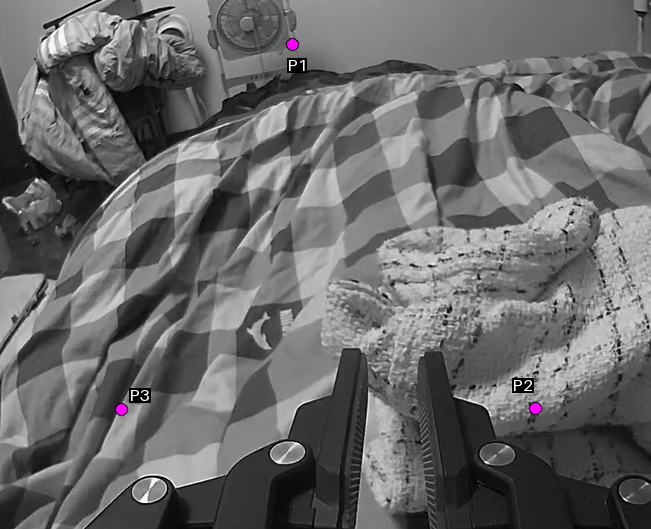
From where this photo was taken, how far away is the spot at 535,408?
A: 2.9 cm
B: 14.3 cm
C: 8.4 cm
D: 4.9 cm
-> B
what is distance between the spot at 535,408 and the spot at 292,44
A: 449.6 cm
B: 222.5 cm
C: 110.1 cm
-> B
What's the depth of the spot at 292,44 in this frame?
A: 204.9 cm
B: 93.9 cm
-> A
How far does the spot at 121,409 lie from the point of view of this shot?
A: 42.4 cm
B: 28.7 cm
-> A
